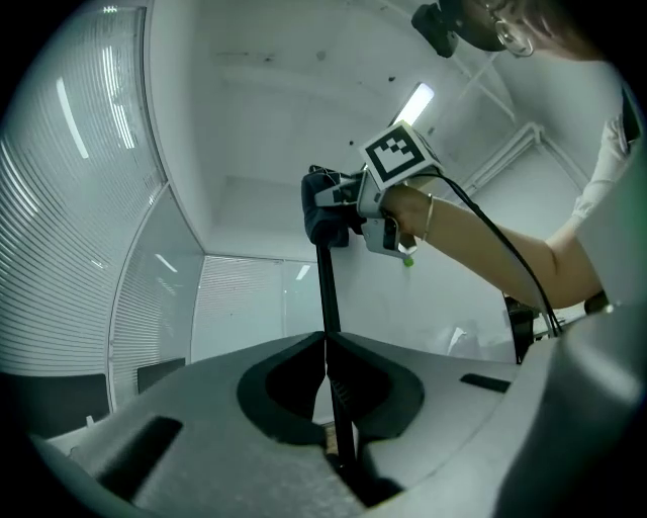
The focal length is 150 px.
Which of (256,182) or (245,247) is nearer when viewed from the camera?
(245,247)

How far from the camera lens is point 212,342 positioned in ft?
4.978

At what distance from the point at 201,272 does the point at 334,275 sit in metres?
2.371

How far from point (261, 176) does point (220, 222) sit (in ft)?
3.469

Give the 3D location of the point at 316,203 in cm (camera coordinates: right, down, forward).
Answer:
(-1.2, -9.9, 26.1)

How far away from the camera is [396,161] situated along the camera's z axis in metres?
0.145

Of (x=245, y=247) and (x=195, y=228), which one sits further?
(x=245, y=247)

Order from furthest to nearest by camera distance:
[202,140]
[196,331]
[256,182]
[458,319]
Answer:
[256,182] > [196,331] > [202,140] > [458,319]

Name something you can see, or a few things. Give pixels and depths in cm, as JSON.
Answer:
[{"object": "black frame bar", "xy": [328, 283], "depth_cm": 23.1}]

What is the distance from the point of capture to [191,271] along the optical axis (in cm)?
158.2

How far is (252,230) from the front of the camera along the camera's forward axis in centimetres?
230.2

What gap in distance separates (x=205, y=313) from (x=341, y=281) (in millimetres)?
2197

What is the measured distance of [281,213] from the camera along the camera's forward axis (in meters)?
2.592

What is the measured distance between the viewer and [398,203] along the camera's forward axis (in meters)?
0.181

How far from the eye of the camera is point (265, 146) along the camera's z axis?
191.8cm

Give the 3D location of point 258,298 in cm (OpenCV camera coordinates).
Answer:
(-89.2, 54.0, 196.3)

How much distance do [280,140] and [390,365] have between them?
2650 mm

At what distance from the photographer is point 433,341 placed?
23.7 cm
